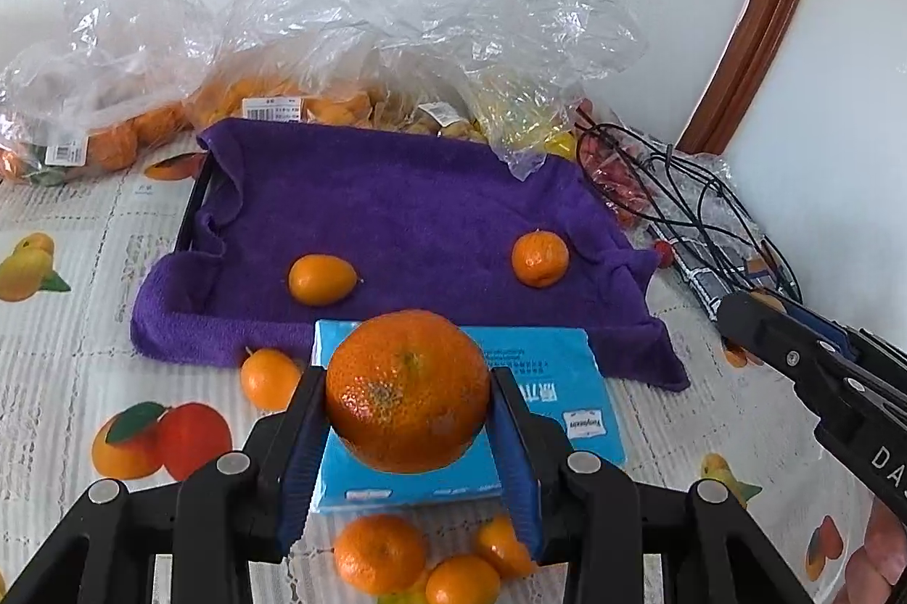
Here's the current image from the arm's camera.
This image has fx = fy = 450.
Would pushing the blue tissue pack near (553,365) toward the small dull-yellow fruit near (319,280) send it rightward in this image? No.
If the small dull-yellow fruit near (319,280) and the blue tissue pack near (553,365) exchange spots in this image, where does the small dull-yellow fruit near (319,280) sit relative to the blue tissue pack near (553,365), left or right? Right.
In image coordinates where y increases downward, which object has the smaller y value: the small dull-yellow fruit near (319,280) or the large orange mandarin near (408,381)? The small dull-yellow fruit.
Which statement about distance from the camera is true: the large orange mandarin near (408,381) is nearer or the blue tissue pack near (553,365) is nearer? The large orange mandarin is nearer.
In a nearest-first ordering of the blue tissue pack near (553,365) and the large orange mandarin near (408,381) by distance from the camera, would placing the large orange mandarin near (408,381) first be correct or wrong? Correct.
